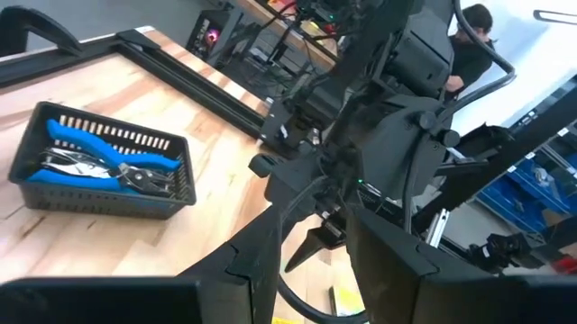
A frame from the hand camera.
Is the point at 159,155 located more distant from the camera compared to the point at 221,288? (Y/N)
Y
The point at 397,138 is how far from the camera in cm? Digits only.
21.3
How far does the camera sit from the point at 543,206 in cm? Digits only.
433.9
